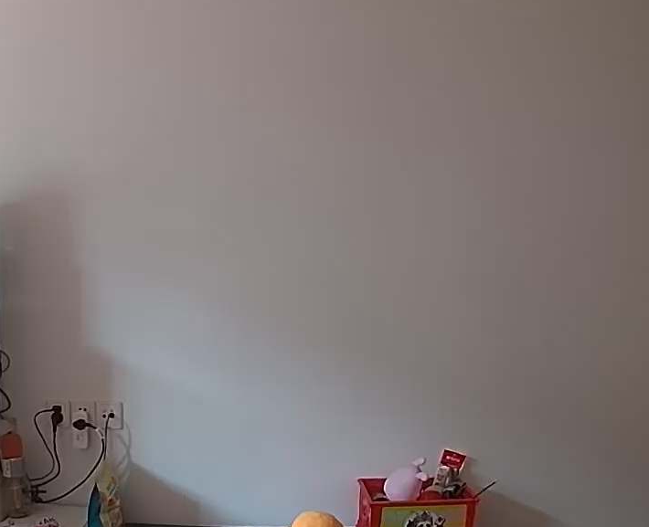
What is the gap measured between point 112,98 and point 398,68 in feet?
3.051

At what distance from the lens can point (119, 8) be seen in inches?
68.64

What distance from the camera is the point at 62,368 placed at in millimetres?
1573

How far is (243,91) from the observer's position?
5.730 feet

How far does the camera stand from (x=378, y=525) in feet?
4.653

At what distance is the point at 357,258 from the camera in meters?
1.717

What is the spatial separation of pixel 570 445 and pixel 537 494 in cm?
20.4

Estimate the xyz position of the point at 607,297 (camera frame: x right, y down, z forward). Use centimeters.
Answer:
(99.5, 6.9, 180.4)

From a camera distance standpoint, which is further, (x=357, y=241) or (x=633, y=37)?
(x=633, y=37)

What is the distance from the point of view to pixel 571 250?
180.7cm

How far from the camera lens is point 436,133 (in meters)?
1.799

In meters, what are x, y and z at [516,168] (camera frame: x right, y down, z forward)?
(0.646, -0.340, 1.818)

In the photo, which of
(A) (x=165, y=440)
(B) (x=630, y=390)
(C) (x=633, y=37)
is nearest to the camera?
(A) (x=165, y=440)

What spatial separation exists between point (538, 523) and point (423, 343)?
2.479ft

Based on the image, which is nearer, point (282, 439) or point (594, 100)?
point (282, 439)

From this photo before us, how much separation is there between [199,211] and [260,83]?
0.468m

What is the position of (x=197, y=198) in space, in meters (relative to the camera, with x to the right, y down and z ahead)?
(-0.378, -0.204, 1.687)

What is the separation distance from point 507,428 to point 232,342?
0.921m

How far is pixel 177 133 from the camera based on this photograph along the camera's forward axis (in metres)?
1.706

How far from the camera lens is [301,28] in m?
1.797

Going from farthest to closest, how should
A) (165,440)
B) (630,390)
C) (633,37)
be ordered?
(633,37)
(630,390)
(165,440)

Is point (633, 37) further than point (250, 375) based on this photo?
Yes

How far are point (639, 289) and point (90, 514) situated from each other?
6.443 ft
